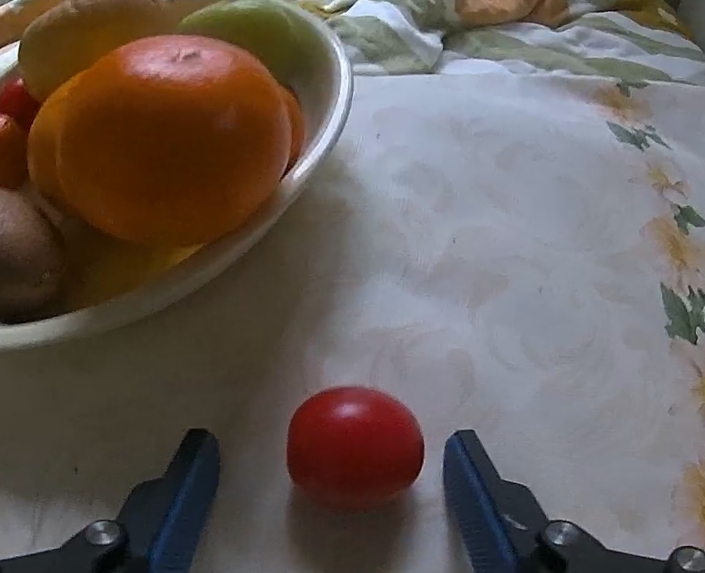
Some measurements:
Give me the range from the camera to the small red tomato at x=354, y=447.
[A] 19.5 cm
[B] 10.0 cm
[B] 10.0 cm

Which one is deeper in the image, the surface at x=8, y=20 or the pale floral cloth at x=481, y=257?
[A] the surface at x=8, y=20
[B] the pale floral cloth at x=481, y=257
[A] the surface at x=8, y=20

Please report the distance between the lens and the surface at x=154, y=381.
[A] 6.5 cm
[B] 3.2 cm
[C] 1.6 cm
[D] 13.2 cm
[D] 13.2 cm

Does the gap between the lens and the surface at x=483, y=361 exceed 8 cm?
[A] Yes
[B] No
[A] Yes

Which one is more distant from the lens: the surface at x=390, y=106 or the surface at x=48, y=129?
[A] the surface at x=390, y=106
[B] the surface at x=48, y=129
[A] the surface at x=390, y=106

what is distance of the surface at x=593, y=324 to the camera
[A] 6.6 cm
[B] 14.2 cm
[B] 14.2 cm

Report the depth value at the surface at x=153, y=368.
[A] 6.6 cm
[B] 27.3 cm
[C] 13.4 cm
[C] 13.4 cm

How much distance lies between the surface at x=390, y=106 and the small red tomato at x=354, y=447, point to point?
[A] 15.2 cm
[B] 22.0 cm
[A] 15.2 cm

